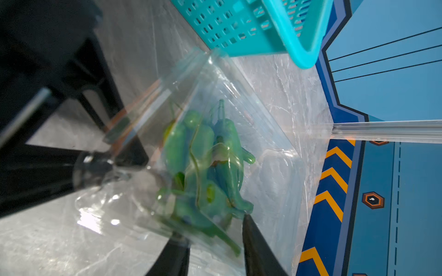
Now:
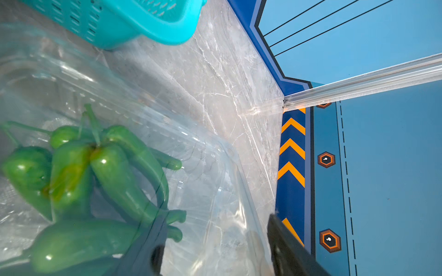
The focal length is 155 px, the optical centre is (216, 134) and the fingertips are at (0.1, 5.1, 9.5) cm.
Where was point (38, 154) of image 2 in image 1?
[183, 127]
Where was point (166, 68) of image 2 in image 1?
[249, 78]
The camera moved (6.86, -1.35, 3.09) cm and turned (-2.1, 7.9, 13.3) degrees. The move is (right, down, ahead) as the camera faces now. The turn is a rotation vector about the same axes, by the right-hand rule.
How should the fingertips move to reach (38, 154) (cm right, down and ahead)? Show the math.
Same point in image 1: (183, 127)
Lens distortion: small
Without the rotation = (183, 127) rotated by (2.1, -7.9, -13.3) degrees = (159, 132)
Shift in x = 159 - 38 = 121 px
Pixels from centre = 159 - 216 = -57 px
Depth = (focal length * move right - pixels from centre * move ahead) / shift = (155 * 6.86 - (-57) * 3.09) / 121 = (1063.3 - (-176.13)) / 121 = 1239.43 / 121 = 10.2 cm
Right of the camera = (x - centre x) * depth / focal length = (38 - 216) * 10.2 / 155 = -11.7 cm
Down from the camera = (y - centre y) * depth / focal length = (154 - 134) * 10.2 / 155 = 1.3 cm
From the fingertips = (right, down, depth) - fingertips = (-11.7, 1.3, 10.2) - (0.1, 5.1, 9.5) = (-11.8, -3.8, 0.7) cm
Would closing now pinch that exact spot? no
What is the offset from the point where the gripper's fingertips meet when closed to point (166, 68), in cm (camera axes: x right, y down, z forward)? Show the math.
Same point in image 1: (249, 78)
Lens distortion: small
Without the rotation = (249, 78) rotated by (2.1, -7.9, -13.3) degrees = (213, 69)
Shift in x = 213 - 166 = 47 px
Pixels from centre = 213 - 216 = -3 px
Depth = (focal length * move right - pixels from centre * move ahead) / shift = (155 * 6.86 - (-3) * 3.09) / 47 = (1063.3 - (-9.27)) / 47 = 1072.57 / 47 = 22.8 cm
Right of the camera ~ -7.4 cm
Down from the camera ~ -9.1 cm
From the fingertips = (right, down, depth) - fingertips = (-7.4, -9.1, 22.8) - (0.1, 5.1, 9.5) = (-7.5, -14.2, 13.3) cm
Would closing now pinch that exact spot? no
